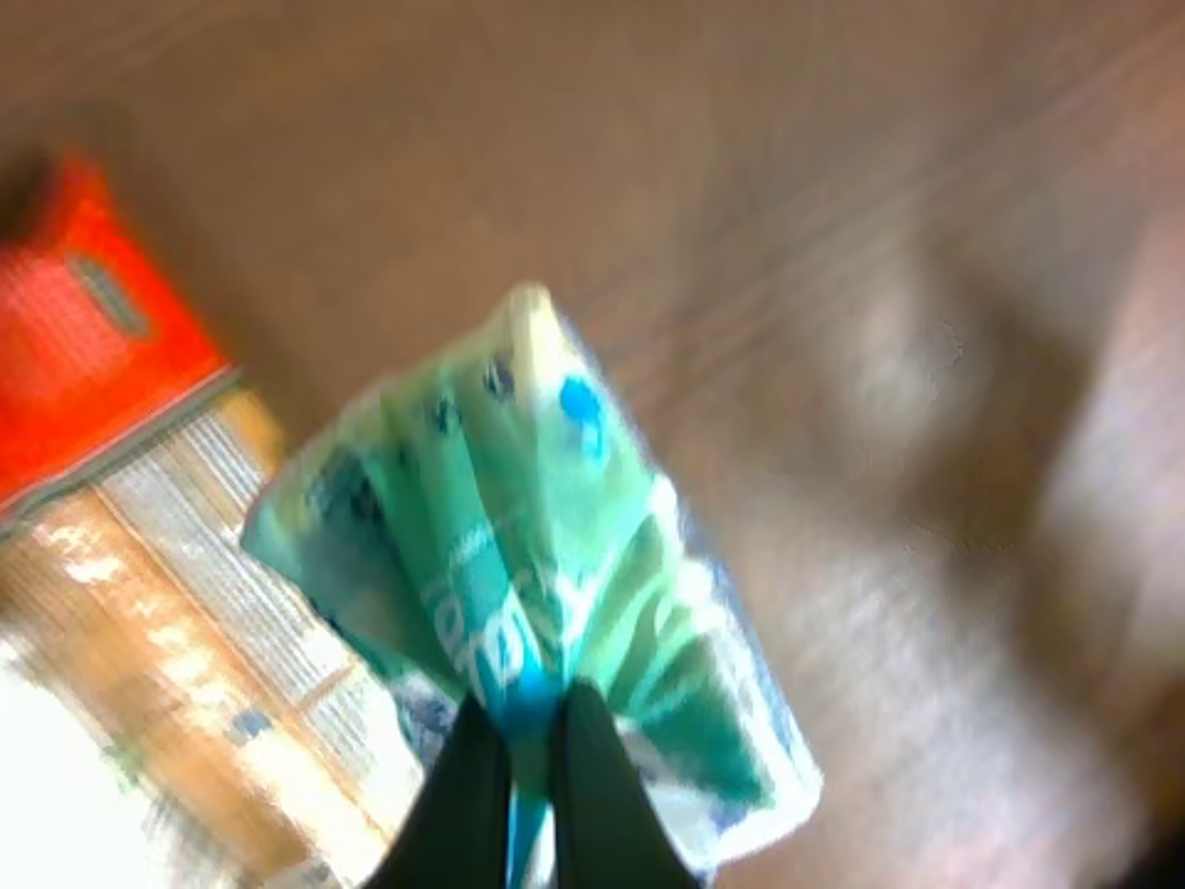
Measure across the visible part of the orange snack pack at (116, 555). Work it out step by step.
Actual size ≈ 8.1 cm
Edge pixels: (28, 642), (265, 411)
Size in pixels = sqrt((265 - 28)^2 + (642 - 411)^2) = 331 px
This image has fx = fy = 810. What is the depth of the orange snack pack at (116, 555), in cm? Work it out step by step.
Depth = focal length * actual size / size in pixels = 810 * 8.1 / 331 = 19.8 cm
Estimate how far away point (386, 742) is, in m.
0.224
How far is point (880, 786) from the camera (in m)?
0.323
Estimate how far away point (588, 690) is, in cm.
9.1
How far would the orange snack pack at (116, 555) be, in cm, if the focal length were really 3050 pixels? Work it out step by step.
Depth = focal length * actual size / size in pixels = 3050 * 8.1 / 331 = 74.6 cm
